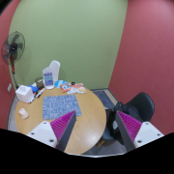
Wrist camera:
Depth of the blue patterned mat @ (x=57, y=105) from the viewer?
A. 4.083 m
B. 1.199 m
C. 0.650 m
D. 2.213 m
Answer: C. 0.650 m
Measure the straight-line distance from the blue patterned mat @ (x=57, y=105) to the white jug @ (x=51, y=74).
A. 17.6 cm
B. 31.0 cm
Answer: B. 31.0 cm
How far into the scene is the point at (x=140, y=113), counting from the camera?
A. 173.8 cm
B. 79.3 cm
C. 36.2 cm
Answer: B. 79.3 cm
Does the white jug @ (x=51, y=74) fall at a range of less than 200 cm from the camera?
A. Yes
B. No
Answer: A. Yes
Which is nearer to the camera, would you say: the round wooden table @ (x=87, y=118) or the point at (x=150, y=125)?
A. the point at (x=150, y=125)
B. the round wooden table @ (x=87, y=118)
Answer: A. the point at (x=150, y=125)
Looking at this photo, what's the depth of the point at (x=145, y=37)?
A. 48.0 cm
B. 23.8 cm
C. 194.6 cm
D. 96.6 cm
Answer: D. 96.6 cm
